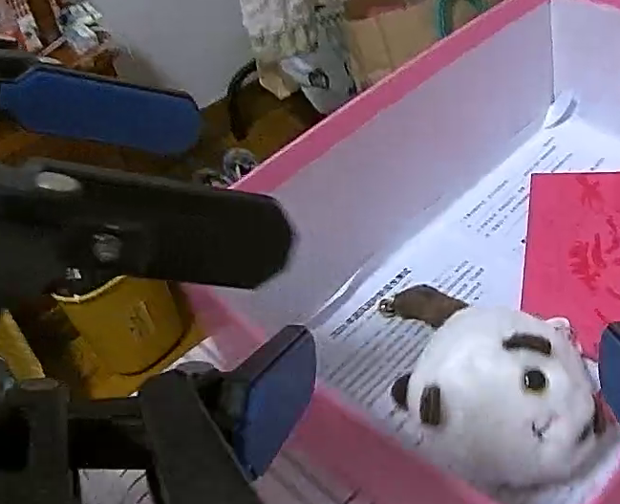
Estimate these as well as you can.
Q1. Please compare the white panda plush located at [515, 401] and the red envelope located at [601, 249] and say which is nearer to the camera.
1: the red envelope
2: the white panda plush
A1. 2

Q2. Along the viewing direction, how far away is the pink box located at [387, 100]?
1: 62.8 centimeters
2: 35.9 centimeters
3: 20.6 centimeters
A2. 2

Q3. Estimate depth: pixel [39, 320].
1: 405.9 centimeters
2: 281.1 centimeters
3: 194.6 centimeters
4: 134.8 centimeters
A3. 4

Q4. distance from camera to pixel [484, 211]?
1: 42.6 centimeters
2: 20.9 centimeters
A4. 1

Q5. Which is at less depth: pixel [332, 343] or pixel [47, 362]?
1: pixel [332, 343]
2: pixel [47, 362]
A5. 1

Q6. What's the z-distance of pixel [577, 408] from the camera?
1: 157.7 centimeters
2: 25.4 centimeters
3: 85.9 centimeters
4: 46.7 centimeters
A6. 2

